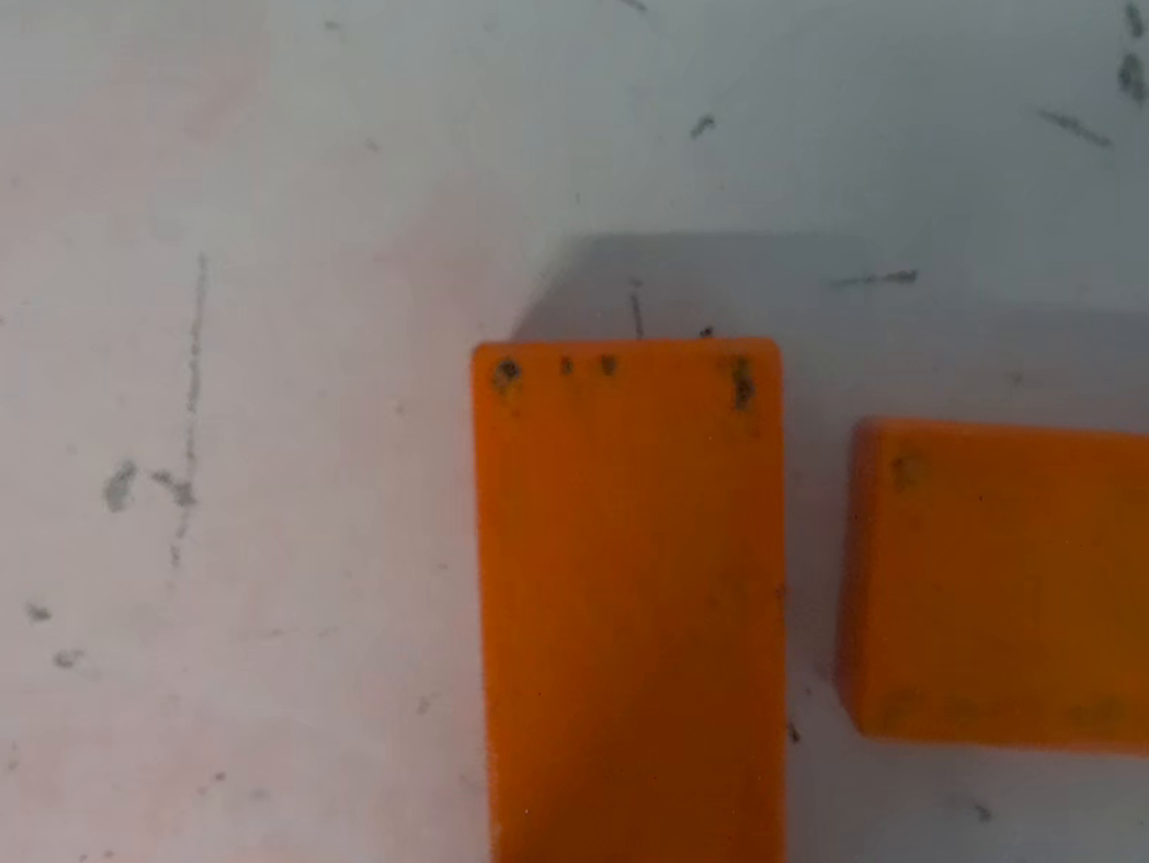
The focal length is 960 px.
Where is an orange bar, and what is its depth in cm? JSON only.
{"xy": [635, 432], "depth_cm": 8.5}
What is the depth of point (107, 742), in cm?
10.6
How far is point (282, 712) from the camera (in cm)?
10.6
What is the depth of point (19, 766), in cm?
10.6
